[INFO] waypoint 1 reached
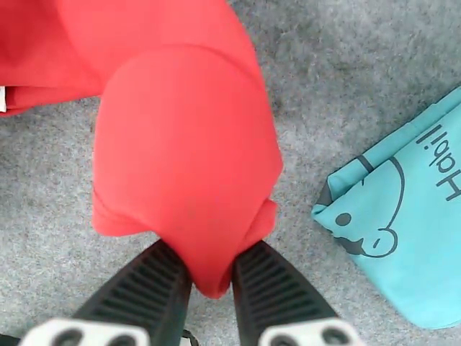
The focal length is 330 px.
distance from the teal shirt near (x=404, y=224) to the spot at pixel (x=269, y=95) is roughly 5.2 in
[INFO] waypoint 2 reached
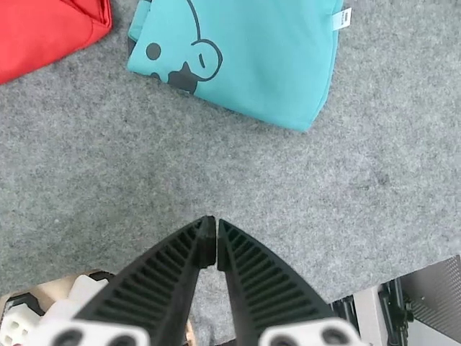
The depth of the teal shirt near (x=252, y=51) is 9.4 in.
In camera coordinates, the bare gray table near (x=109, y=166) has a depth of 9.5 in.
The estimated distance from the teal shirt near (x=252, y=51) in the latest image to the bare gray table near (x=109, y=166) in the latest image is 5.3 in.
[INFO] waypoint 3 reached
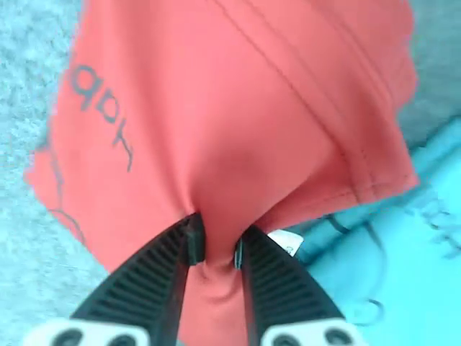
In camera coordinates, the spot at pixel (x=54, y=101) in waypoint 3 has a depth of 6.9 in.
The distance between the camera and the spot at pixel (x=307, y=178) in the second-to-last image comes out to 11.3 in.
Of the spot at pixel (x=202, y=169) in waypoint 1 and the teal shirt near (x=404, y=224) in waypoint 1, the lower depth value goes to the spot at pixel (x=202, y=169) in waypoint 1.
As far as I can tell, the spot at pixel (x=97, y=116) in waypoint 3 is 6.7 in from the camera.
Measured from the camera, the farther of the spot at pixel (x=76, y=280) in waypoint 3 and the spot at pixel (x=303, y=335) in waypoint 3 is the spot at pixel (x=76, y=280) in waypoint 3.
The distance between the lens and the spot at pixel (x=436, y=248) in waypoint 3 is 7.1 in.
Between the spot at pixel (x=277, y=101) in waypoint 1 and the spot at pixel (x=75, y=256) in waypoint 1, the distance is 7.7 in.
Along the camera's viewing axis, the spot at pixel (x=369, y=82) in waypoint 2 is 11.7 in out.
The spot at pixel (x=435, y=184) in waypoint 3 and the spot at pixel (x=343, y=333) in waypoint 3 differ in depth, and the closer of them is the spot at pixel (x=343, y=333) in waypoint 3.
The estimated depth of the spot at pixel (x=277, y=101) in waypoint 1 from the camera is 9.1 in.
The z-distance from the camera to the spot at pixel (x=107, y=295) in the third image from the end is 3.4 in.
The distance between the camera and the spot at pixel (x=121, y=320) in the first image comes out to 3.1 in.
